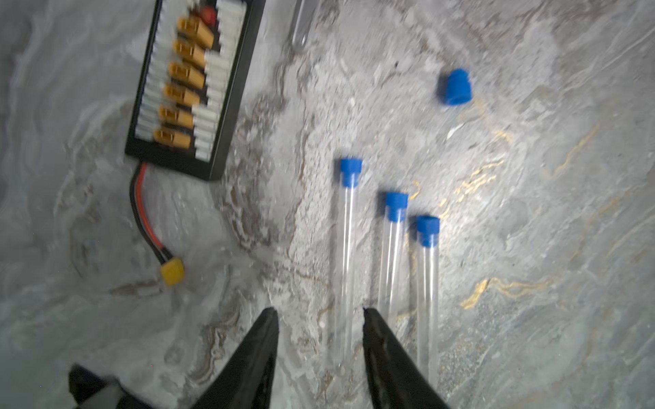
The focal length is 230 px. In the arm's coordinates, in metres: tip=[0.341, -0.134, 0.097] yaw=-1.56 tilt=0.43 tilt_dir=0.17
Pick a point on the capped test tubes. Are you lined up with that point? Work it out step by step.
Capped test tubes: at (390, 265)
Going straight down, the gripper lands at: (331, 256)
Error right in the picture ≈ 0.046 m
Error up in the picture ≈ -0.006 m
Picture right, in the arm's axes = (cos(yaw), sin(yaw)) = (cos(-1.56), sin(-1.56)) = (0.011, -1.000)
Picture up, in the arm's axes = (-sin(yaw), cos(yaw)) = (1.000, 0.011)
Move = error right * picture right + error up * picture up = 0.046 * (0.011, -1.000) + (-0.006) * (1.000, 0.011) = (-0.005, -0.046) m
Target = tip + move = (0.341, -0.134) + (-0.005, -0.046) = (0.336, -0.180) m
Length of the move = sqrt((-0.005)^2 + (-0.046)^2) = 0.046 m
Lined up (within 0.02 m)? 0.046 >= 0.02, so no
